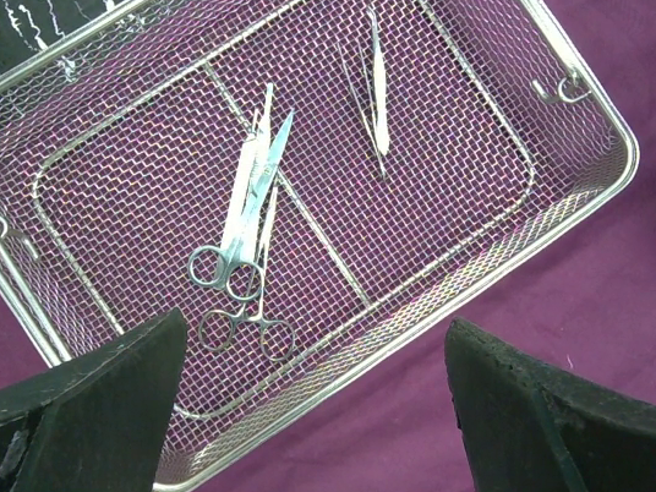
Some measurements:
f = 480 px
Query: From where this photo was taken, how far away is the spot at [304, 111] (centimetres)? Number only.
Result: 34.3
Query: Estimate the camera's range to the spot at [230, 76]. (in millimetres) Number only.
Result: 340
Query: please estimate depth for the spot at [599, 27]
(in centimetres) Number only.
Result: 36.3
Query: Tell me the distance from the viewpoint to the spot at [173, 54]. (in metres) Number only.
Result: 0.336
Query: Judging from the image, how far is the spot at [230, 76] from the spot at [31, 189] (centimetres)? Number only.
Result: 15.7
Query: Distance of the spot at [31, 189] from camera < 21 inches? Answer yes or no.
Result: Yes
